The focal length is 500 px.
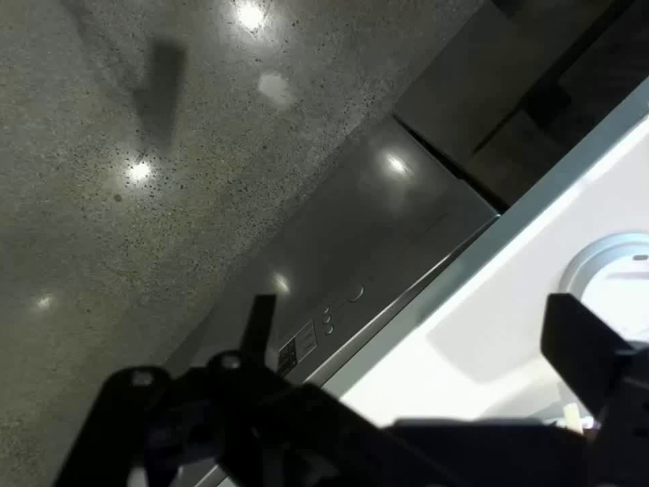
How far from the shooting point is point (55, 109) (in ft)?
3.817

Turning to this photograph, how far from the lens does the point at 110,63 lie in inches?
44.42

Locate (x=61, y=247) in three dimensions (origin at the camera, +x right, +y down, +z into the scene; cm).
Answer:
(-69.0, 1.2, 129.7)

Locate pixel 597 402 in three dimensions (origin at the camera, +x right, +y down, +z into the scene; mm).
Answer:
(71, 42, 130)

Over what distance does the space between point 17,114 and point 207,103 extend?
17.77 inches

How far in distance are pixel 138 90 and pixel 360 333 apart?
94.8 cm

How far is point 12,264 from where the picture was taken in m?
1.314

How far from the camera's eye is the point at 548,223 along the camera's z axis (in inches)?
14.19

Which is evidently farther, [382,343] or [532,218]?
[382,343]

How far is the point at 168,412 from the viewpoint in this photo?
106 millimetres

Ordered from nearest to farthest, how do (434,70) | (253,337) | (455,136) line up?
1. (253,337)
2. (455,136)
3. (434,70)

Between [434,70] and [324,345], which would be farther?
[434,70]

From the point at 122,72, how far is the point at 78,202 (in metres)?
0.348

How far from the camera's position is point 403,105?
1032 mm

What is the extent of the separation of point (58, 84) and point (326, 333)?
1.002 meters

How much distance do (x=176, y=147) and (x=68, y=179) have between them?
288 millimetres

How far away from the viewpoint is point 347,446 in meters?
0.083

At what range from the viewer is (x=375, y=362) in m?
0.411

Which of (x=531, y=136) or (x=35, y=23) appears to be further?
(x=35, y=23)

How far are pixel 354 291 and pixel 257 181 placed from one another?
777 mm

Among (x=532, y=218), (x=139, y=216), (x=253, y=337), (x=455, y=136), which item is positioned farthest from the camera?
(x=139, y=216)

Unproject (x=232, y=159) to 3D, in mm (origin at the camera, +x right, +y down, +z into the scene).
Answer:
(-227, -205, 1217)

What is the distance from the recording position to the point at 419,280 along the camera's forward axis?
431 millimetres
